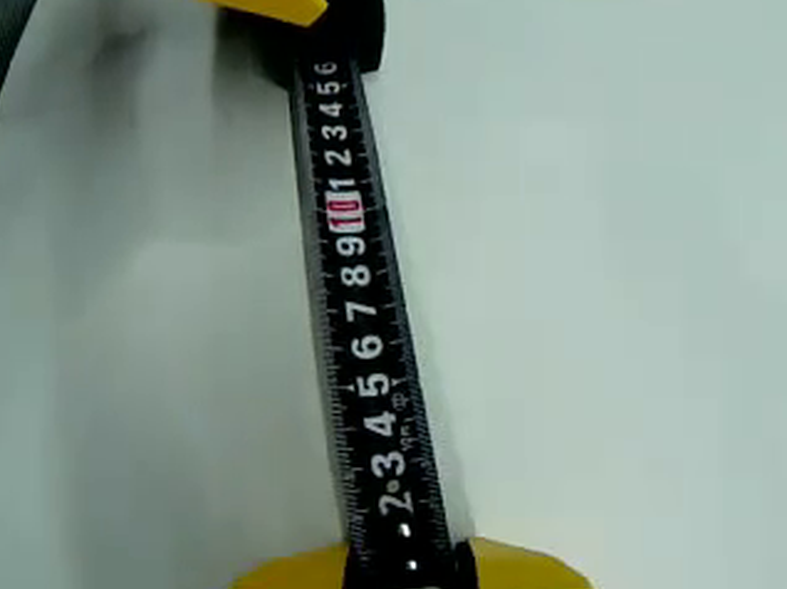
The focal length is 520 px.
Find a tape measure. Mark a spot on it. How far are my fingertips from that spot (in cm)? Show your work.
Where the fingertips would meet: pixel (426, 537), depth ~ 12.5 cm
Tape measure: pixel (382, 441), depth ~ 12.1 cm
Forward = object depth - fingertip depth = 12.1 - 12.5 = -0.4 cm
Right of the fingertips ~ -1.1 cm
Down from the fingertips ~ -2.8 cm
Straight-line distance = sqrt(forward**2 + right**2 + down**2) = sqrt((-0.4)**2 + (-1.1)**2 + (-2.8)**2) = 3.0 cm
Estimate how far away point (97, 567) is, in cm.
12.3
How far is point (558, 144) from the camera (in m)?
0.161
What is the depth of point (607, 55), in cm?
17.4
